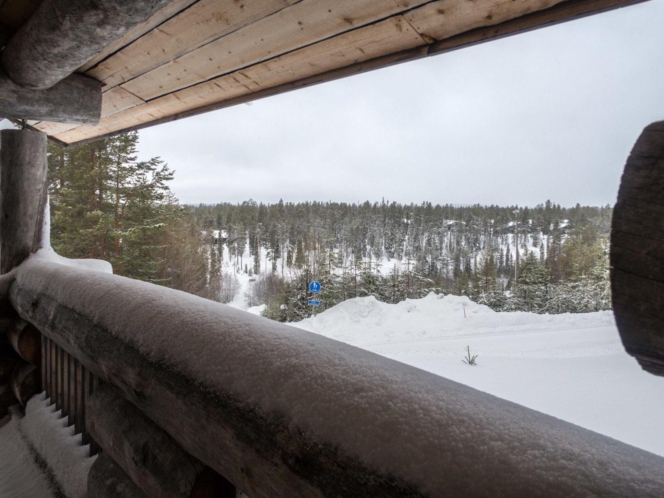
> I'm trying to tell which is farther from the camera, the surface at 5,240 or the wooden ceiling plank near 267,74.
surface at 5,240
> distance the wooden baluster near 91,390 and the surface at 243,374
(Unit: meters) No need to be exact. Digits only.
1.1
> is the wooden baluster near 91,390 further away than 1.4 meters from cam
yes
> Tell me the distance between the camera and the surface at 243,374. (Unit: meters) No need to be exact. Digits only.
1.4
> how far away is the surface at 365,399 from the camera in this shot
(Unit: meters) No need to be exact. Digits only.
1.3
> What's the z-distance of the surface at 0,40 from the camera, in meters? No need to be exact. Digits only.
2.1
